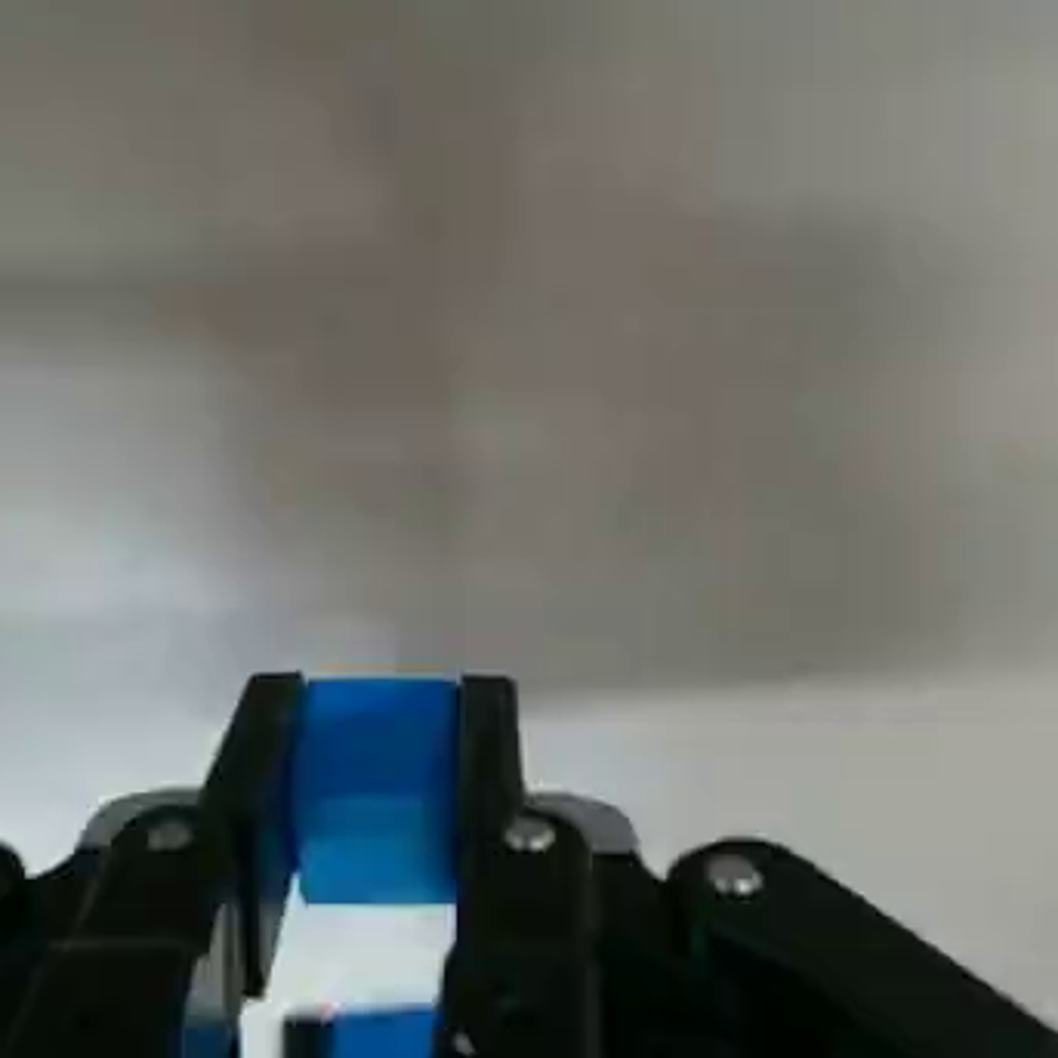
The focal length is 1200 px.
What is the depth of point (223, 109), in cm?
15.8
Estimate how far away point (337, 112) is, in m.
0.16
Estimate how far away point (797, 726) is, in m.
0.21
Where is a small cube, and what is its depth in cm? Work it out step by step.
Pixel: (374, 781)
Endpoints: (374, 680), (374, 905)
Size in the image = 905 - 680 = 225 px
True size ≈ 2.5 cm
Distance = focal length · true size / size in the image = 1200 · 2.5 / 225 = 13.3 cm
